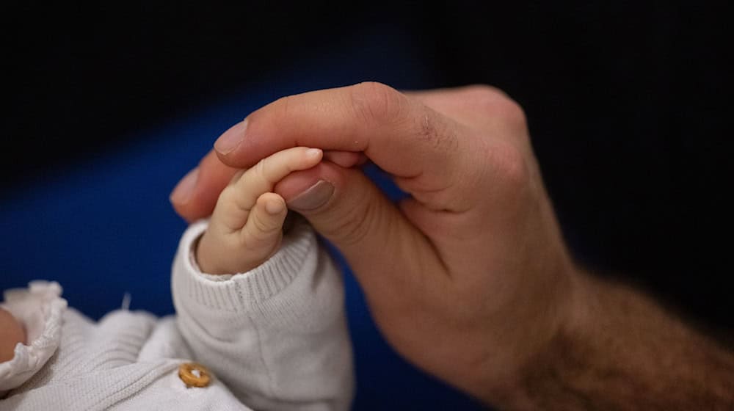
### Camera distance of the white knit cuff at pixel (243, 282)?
37 cm

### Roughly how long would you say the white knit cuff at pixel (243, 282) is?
5 cm

